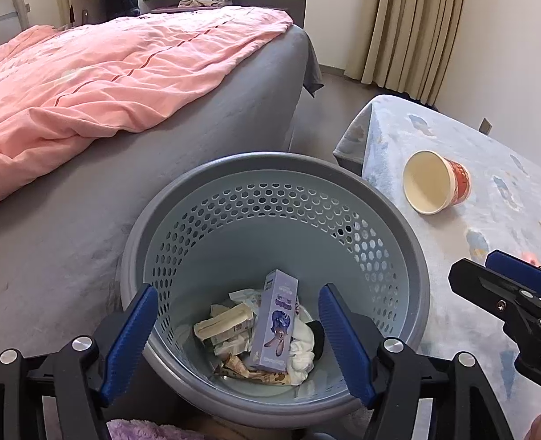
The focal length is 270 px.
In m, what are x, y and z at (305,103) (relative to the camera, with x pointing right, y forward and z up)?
(0.215, 1.482, 0.671)

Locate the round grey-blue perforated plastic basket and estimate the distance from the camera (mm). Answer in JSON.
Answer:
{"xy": [413, 278], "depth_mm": 217}

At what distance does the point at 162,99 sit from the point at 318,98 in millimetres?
1455

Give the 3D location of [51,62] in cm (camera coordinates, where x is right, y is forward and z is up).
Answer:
(-40.4, 33.0, 31.1)

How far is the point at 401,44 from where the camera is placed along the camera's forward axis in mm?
1420

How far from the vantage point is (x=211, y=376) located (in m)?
0.347

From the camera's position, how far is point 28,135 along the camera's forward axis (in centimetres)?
17.6

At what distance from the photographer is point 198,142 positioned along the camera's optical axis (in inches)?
12.59

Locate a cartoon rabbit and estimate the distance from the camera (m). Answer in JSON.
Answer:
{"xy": [277, 322], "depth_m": 0.372}

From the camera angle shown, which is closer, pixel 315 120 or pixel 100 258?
pixel 100 258

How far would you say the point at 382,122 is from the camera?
1.437 feet

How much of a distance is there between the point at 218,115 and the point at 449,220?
1.116 ft

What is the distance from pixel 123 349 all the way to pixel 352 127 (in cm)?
64.6

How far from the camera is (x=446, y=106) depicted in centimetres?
148.1

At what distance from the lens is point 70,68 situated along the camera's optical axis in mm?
305

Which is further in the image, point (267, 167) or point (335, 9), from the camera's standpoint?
point (335, 9)

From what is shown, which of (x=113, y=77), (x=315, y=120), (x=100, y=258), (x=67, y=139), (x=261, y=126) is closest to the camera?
(x=100, y=258)

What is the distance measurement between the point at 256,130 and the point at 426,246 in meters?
0.333

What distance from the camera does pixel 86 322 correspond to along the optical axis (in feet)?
0.547
